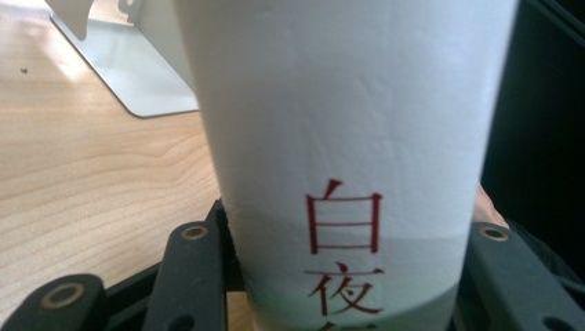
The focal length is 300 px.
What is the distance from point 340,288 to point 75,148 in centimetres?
21.0

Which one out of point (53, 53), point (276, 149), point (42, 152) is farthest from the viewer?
point (53, 53)

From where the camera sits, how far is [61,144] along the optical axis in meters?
0.20

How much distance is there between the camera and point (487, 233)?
0.07m

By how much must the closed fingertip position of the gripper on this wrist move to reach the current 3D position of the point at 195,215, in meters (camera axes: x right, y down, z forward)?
(-0.083, 0.030, 0.111)

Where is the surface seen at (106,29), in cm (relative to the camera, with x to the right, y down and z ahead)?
(-18.8, -13.8, 30.1)

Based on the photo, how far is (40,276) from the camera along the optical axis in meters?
0.15

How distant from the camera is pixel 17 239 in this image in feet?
0.49

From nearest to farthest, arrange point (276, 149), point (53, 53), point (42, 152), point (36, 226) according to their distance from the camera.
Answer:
point (276, 149) → point (36, 226) → point (42, 152) → point (53, 53)

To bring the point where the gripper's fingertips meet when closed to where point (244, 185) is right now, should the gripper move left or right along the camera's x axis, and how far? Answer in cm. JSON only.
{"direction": "left", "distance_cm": 1.9}

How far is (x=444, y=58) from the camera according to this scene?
0.04m

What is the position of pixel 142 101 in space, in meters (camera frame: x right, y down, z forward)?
(-0.134, -0.057, 0.265)

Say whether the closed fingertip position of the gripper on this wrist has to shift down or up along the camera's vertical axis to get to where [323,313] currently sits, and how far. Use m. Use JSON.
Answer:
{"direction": "down", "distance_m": 0.026}

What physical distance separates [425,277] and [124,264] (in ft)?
0.56

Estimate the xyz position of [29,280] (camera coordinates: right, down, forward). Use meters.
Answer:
(-0.126, 0.055, 0.142)

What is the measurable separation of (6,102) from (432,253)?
0.26m

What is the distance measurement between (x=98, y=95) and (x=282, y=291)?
0.25 metres

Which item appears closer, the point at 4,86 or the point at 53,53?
the point at 4,86

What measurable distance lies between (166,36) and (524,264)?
1.157ft

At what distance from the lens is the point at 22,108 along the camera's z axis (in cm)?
19.5

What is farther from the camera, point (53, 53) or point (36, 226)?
point (53, 53)

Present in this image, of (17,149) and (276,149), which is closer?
(276,149)

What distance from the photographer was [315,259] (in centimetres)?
6.1

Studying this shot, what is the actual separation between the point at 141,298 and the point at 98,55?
10.93 inches

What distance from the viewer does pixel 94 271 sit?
161 millimetres

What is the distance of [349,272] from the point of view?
62 millimetres

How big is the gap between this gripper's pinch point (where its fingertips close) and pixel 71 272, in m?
0.14
